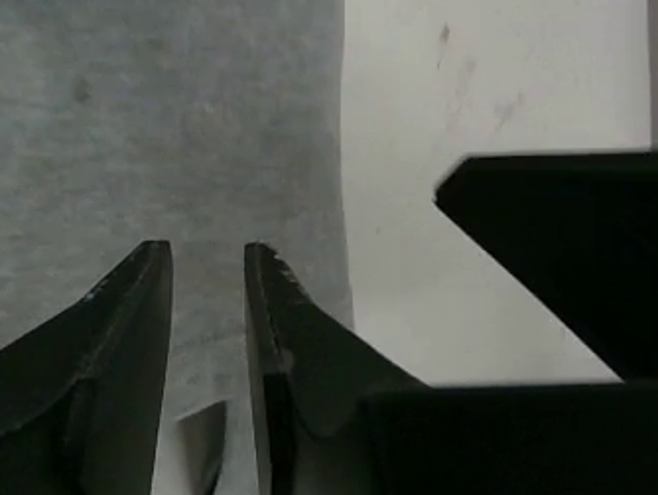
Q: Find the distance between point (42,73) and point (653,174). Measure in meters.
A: Around 0.146 meters.
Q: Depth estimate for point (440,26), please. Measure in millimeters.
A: Around 390 millimeters.
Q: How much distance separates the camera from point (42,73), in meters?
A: Around 0.190 meters.
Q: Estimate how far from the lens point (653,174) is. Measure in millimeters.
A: Around 170 millimeters.
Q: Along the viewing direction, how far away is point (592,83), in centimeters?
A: Around 57.9 centimeters.
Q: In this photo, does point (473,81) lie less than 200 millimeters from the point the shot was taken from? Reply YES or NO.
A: NO.
